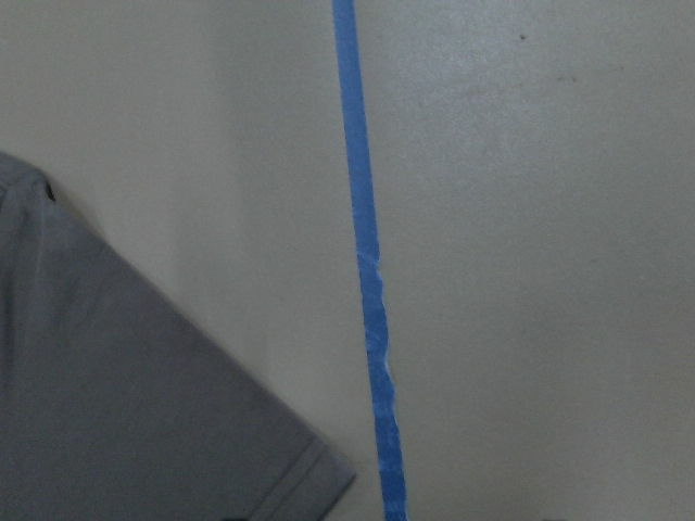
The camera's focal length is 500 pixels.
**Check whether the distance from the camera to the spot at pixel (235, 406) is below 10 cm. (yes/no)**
No.

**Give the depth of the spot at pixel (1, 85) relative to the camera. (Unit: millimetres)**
Estimated at 266 mm.

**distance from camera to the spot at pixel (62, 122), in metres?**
0.26 m, roughly.

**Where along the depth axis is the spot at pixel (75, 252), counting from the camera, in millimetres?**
It's about 244 mm away.

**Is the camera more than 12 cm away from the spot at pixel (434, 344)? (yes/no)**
Yes.

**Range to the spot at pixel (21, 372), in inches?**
It's 10 in away.

